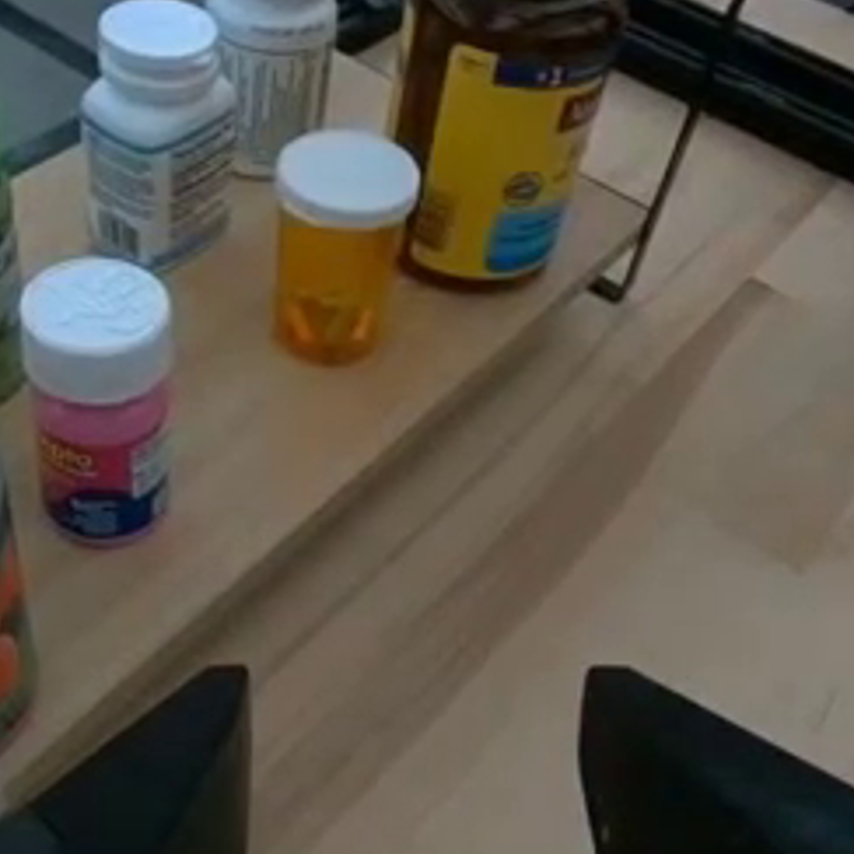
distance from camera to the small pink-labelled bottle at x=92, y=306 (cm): 28.8
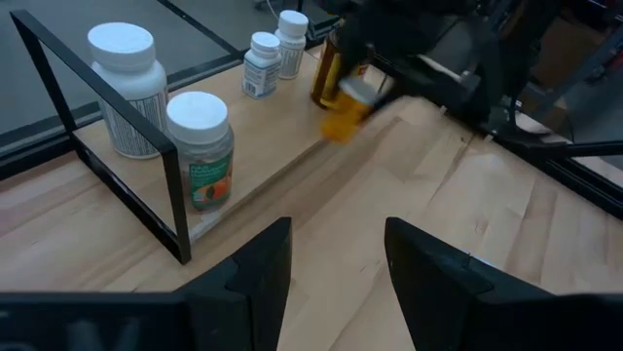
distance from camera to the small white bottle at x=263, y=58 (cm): 43.1
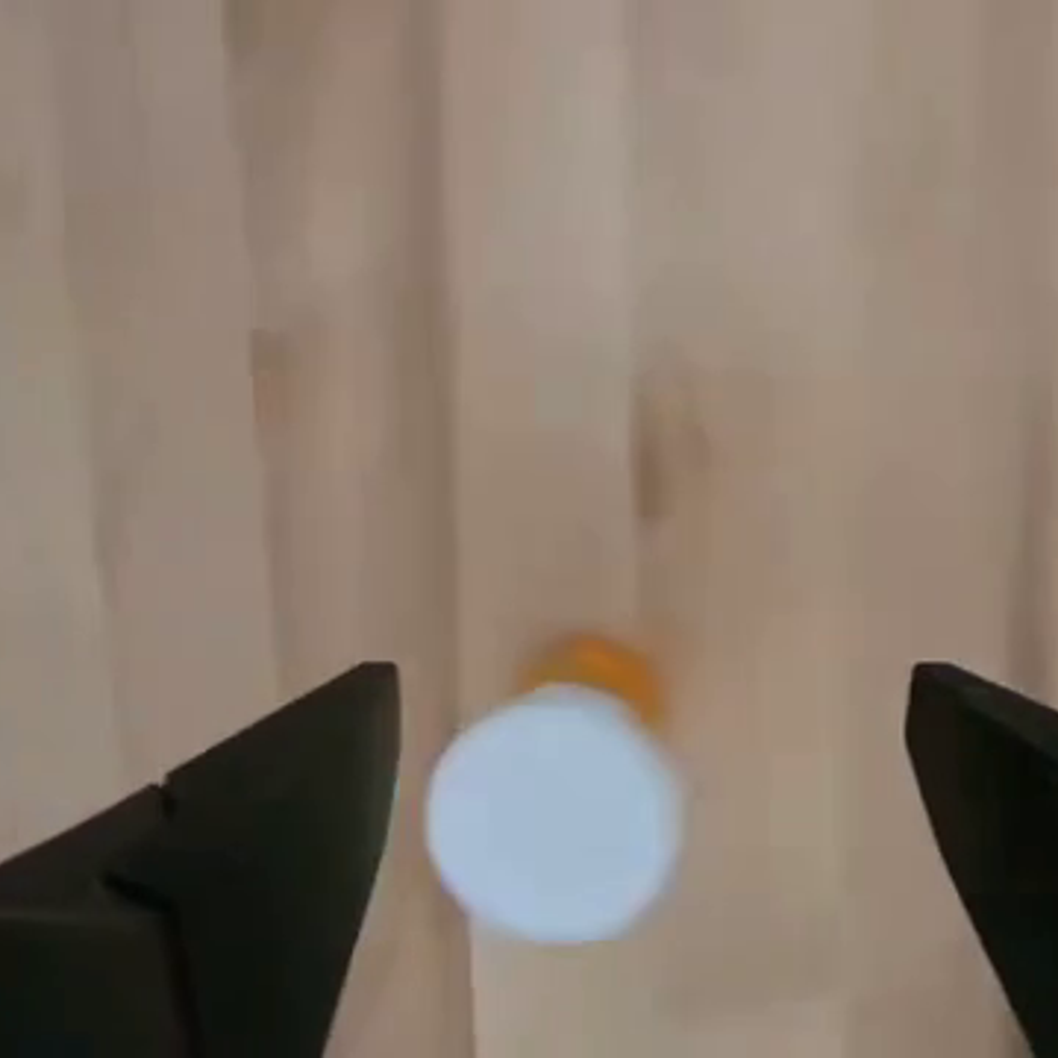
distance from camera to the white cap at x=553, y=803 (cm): 16.4
